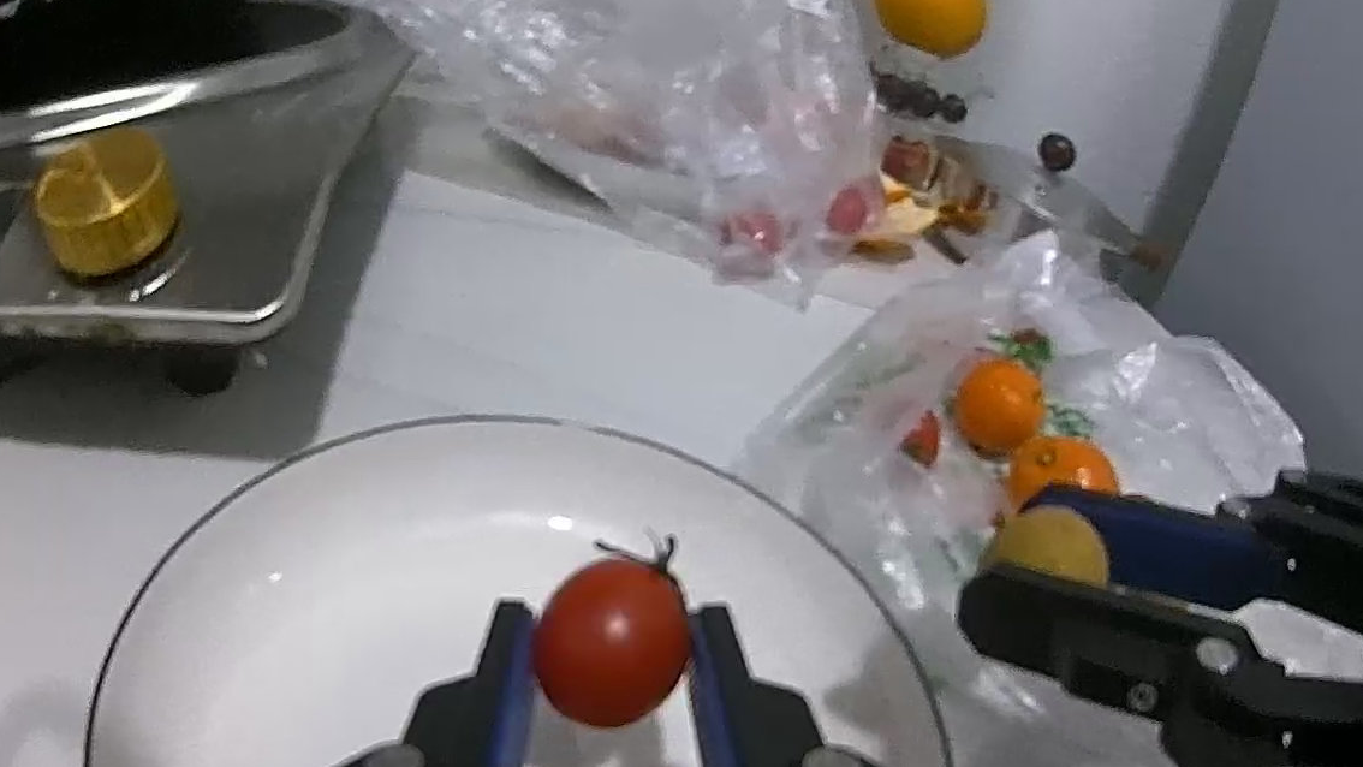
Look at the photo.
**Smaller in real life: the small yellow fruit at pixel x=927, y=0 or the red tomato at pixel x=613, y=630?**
the red tomato

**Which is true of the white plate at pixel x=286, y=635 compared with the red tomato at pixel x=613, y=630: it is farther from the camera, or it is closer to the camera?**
farther

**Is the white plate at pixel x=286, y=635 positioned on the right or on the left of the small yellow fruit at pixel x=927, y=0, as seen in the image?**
left

